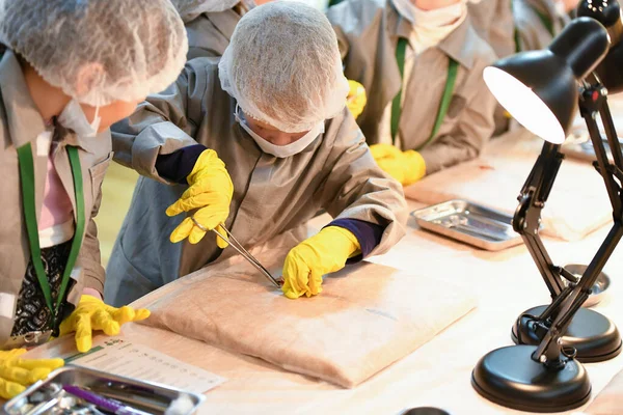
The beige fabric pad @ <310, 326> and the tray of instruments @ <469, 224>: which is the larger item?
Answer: the beige fabric pad
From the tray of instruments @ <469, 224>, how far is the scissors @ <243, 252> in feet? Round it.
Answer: 2 ft
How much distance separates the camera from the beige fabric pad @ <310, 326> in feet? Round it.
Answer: 6 ft
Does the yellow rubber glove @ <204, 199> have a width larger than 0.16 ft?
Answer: yes
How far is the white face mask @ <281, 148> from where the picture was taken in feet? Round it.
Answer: 7 ft
